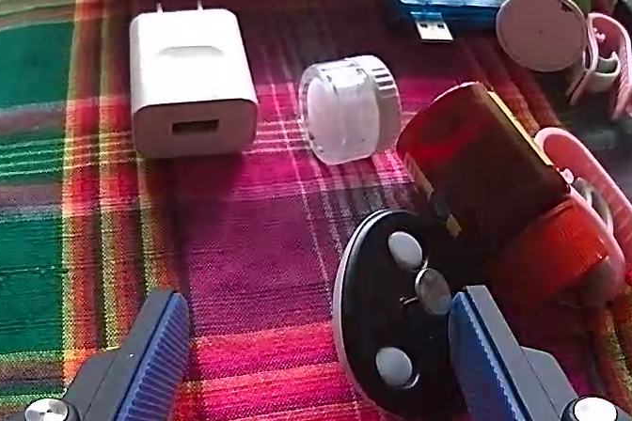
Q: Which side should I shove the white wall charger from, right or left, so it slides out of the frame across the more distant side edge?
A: left
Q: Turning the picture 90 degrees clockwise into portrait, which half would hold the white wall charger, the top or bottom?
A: top
